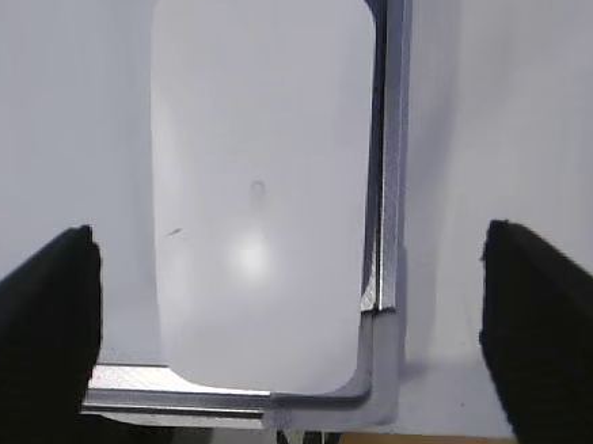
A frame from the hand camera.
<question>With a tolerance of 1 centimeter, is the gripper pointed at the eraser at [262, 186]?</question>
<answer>No.</answer>
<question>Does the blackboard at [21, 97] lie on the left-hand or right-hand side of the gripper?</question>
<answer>left</answer>
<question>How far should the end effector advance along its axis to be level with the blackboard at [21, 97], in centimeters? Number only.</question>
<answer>11.7</answer>
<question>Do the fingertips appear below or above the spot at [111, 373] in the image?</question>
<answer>Above.</answer>
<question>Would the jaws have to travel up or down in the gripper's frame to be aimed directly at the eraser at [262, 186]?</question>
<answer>down</answer>
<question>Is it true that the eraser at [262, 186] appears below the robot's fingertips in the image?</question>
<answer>No.</answer>
